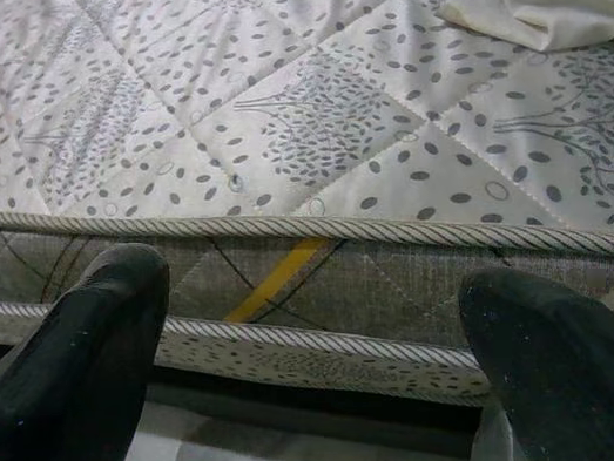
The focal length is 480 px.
Comparing how far the surface at (589, 198) and the surface at (598, 320) are from the camera, the nearer is the surface at (598, 320).
Comparing how far the surface at (121, 61) and the surface at (249, 207) are from the camera, the nearer is the surface at (249, 207).
Comparing how far the surface at (19, 260) and the surface at (380, 402) are from the camera, the nearer is the surface at (19, 260).
The range from the camera to the surface at (62, 45) is 379 millimetres.
